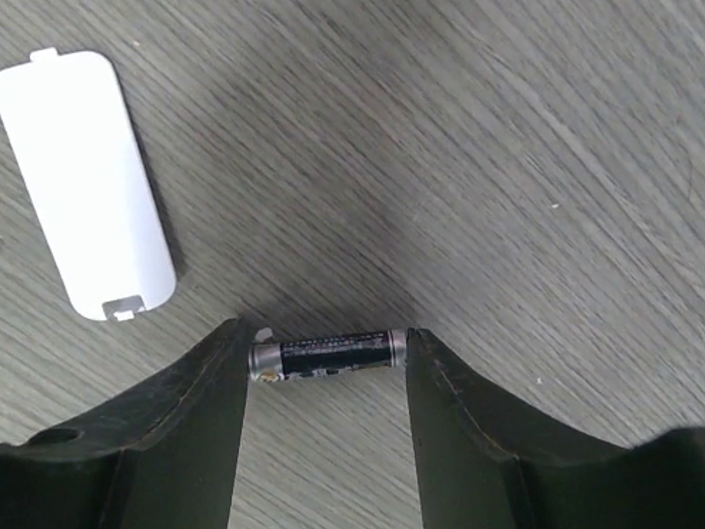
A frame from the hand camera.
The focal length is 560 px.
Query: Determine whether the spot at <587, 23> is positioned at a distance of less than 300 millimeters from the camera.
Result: yes
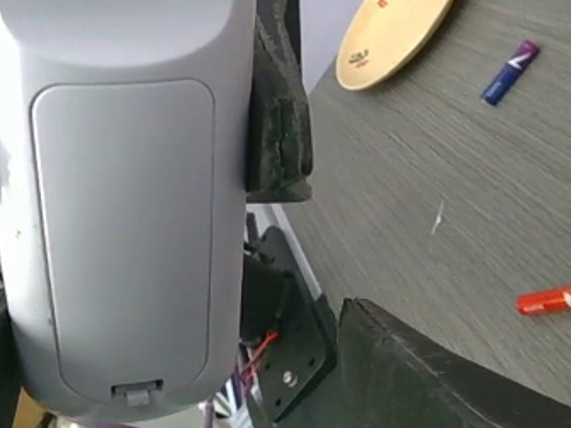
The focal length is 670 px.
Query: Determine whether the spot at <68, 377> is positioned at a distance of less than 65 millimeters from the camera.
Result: no
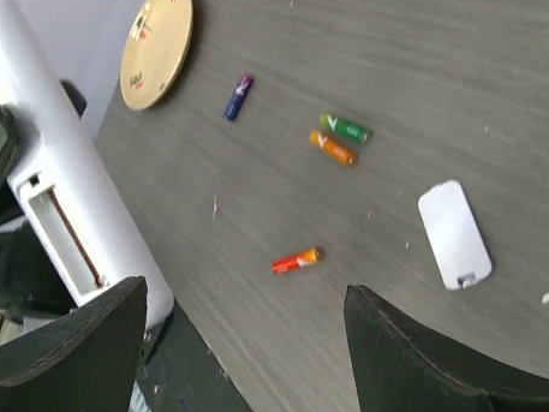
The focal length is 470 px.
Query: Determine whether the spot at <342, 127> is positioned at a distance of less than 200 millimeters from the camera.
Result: no
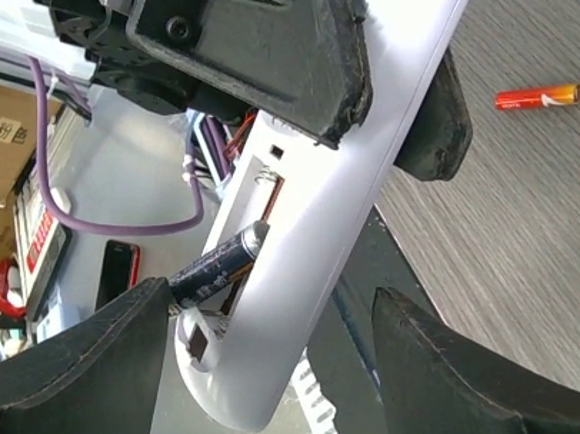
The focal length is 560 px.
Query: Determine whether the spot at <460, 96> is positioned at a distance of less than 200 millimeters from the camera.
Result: yes
